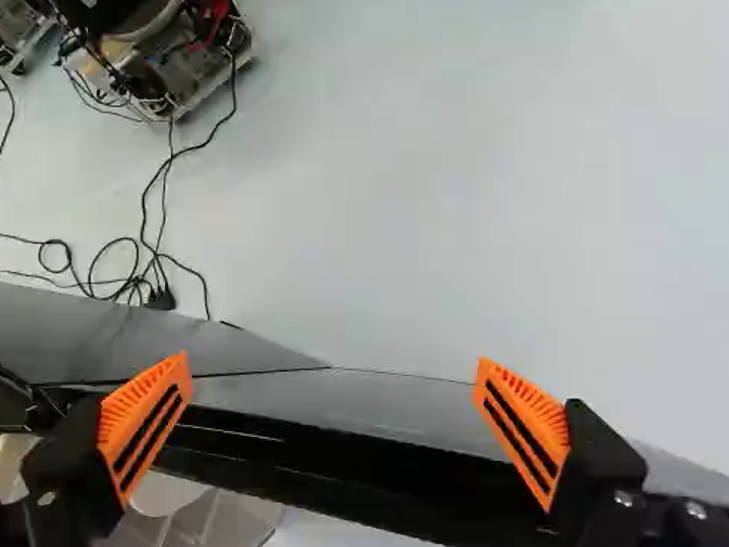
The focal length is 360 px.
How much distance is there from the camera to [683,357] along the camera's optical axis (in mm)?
839

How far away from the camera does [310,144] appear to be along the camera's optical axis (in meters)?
1.190

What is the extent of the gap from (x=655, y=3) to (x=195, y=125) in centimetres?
148.9

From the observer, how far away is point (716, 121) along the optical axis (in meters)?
0.951

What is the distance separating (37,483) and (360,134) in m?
1.181

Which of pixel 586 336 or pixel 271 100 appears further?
pixel 271 100

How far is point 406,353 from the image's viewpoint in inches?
37.85

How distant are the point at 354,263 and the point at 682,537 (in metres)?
0.970

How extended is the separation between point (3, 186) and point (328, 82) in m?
1.544

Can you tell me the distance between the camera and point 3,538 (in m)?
0.088

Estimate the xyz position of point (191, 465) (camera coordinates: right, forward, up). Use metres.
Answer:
(-0.107, 0.208, -0.119)

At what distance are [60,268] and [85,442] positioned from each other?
64.83 inches

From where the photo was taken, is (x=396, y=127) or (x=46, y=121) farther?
(x=46, y=121)

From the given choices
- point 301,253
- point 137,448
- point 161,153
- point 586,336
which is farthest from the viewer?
point 161,153

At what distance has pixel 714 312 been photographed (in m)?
0.848

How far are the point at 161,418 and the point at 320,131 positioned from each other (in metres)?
1.180

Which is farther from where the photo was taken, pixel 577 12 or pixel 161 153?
pixel 161 153

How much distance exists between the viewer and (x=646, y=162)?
0.962 metres

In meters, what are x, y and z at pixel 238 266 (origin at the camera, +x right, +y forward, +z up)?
(-0.409, 1.133, 0.021)

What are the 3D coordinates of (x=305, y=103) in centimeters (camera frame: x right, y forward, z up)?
(-20.4, 123.3, 58.4)

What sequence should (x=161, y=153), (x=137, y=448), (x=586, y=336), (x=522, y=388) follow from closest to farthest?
(x=137, y=448) → (x=522, y=388) → (x=586, y=336) → (x=161, y=153)

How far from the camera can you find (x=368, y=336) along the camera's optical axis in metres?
0.993

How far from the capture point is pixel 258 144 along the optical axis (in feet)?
4.054
